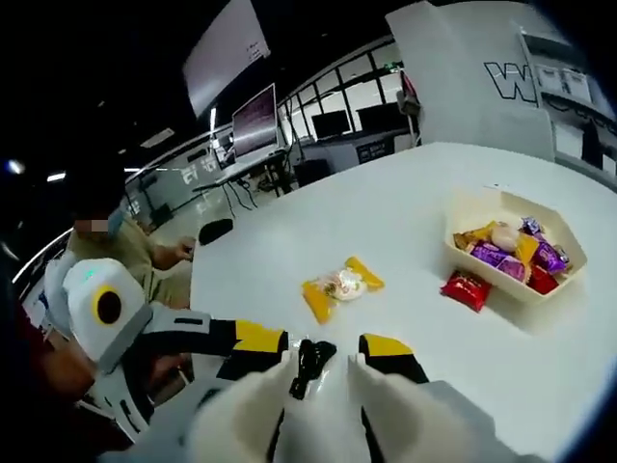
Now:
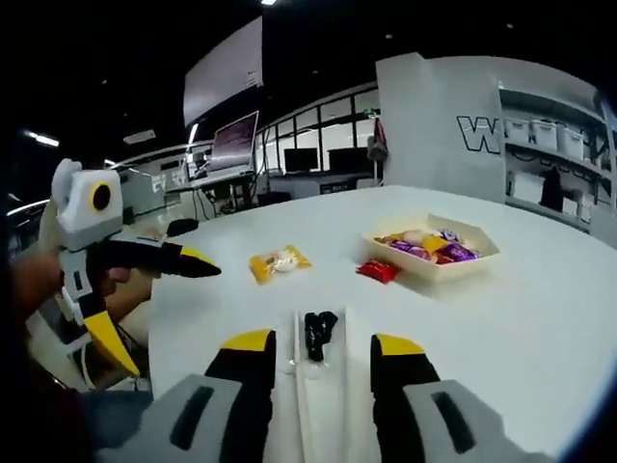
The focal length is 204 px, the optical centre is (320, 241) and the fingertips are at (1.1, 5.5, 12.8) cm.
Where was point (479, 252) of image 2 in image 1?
[564, 250]
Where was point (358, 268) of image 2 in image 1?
[441, 288]
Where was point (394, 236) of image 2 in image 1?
[478, 234]
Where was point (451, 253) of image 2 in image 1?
[541, 258]
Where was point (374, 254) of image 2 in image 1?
[460, 266]
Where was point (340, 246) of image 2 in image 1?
[411, 245]
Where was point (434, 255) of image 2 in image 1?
[528, 266]
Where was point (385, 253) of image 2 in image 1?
[475, 268]
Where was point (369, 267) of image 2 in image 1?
[457, 288]
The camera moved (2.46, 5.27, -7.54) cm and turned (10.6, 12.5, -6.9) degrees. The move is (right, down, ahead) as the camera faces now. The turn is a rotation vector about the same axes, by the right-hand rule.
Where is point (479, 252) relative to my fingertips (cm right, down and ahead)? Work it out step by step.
Match in image 1: (564, 250)
Lens distortion: too large to triangulate
Estimated depth ≈ 23.5 cm
Right of the camera ≈ 23.6 cm
Down from the camera ≈ 1.6 cm
From the fingertips = (right, down, depth) - fingertips = (23.6, 1.6, 23.5) - (1.1, 5.5, 12.8) = (22.5, -3.9, 10.7) cm
Between the fingers? no
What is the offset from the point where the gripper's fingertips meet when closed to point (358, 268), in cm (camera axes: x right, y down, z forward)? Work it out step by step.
Match in image 1: (441, 288)
Lens distortion: too large to triangulate
Estimated depth ≈ 24.7 cm
Right of the camera = (x - centre x) · depth / focal length = (358 - 320) · 24.7 / 204 = 4.6 cm
Down from the camera = (y - centre y) · depth / focal length = (268 - 241) · 24.7 / 204 = 3.3 cm
From the fingertips = (right, down, depth) - fingertips = (4.6, 3.3, 24.7) - (1.1, 5.5, 12.8) = (3.5, -2.2, 11.9) cm
Between the fingers? no
